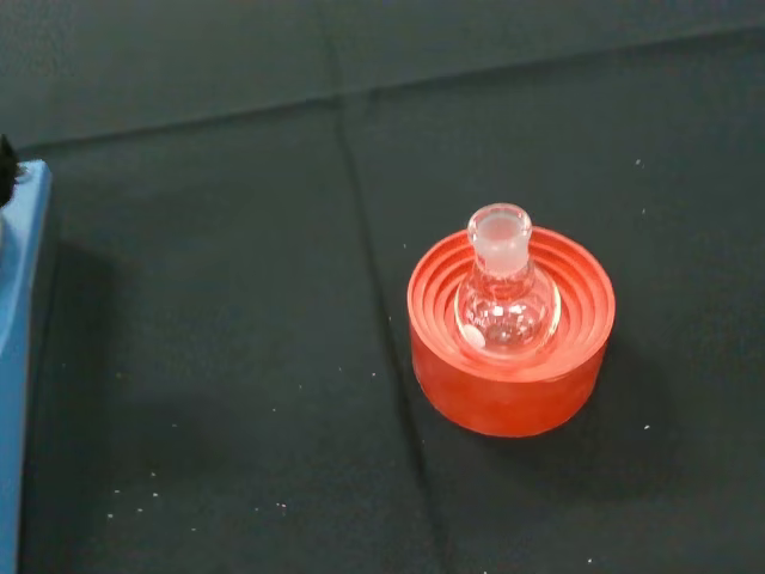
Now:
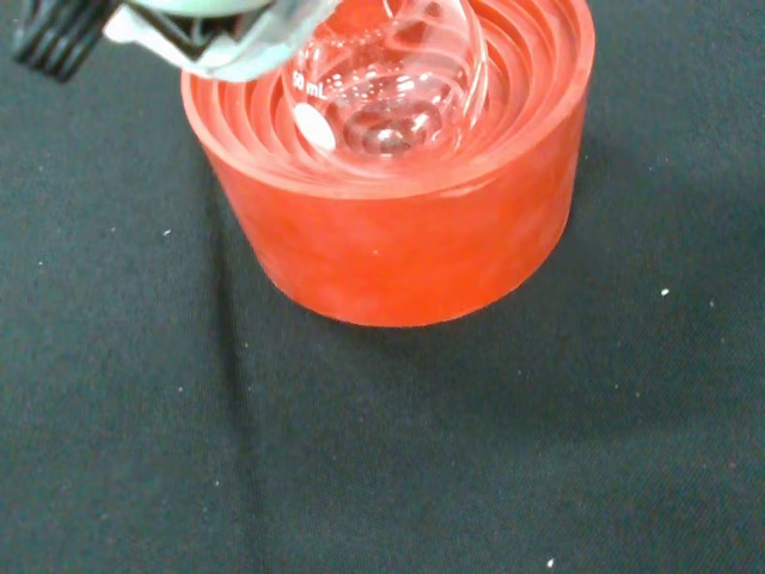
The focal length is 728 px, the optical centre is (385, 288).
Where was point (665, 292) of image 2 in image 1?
[647, 427]
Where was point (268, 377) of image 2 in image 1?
[437, 460]
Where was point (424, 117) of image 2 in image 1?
[528, 333]
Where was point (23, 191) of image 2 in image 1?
[281, 341]
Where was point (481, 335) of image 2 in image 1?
[550, 444]
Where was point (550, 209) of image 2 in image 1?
[589, 382]
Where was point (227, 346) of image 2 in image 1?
[413, 441]
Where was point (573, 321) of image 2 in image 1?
[598, 440]
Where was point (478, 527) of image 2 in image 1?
[552, 544]
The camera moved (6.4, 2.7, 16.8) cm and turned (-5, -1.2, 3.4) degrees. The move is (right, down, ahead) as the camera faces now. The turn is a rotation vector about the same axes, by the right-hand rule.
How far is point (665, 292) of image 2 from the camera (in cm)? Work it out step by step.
Match in image 1: (647, 427)
Lens distortion: small
Without the rotation = (647, 427) rotated by (5, 1.2, -3.4) degrees = (667, 347)
Disparity in y = 347 - 292 = 55 px
Pixels from centre = 347 - 288 = 59 px
Depth = (focal length · move down - pixels from centre · move ahead) / disparity = (728 · 2.7 - 59 · 16.8) / 55 = (1965.6 - 991.2) / 55 = 974.4 / 55 = 17.7 cm
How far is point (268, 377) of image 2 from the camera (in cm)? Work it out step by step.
Match in image 1: (437, 460)
Lens distortion: small
Without the rotation = (437, 460) rotated by (5, 1.2, -3.4) degrees = (459, 391)
Disparity in x = 459 - 268 = 191 px
Pixels from centre = 459 - 385 = 74 px
Depth = (focal length · move right - pixels from centre · move ahead) / disparity = (728 · 6.4 - 74 · 16.8) / 191 = (4659.2 - 1243.2) / 191 = 3416 / 191 = 17.9 cm
